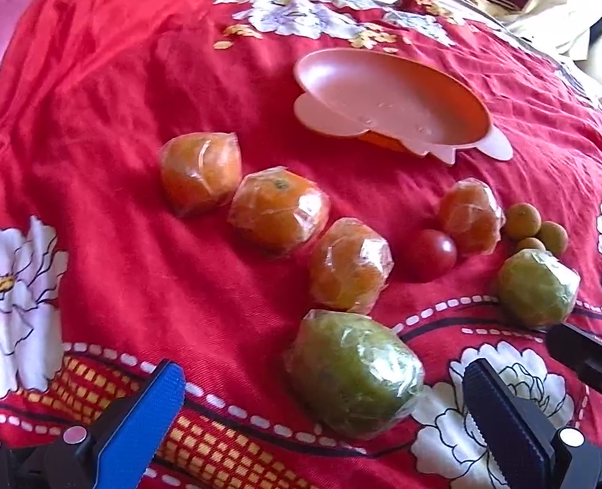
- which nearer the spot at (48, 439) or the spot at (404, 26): The spot at (48, 439)
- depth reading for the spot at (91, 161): 0.17 metres
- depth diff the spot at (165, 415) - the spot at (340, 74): -0.16 metres
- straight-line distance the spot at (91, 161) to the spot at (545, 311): 0.27 metres
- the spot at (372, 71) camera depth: 0.26 metres
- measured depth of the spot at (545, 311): 0.15 metres
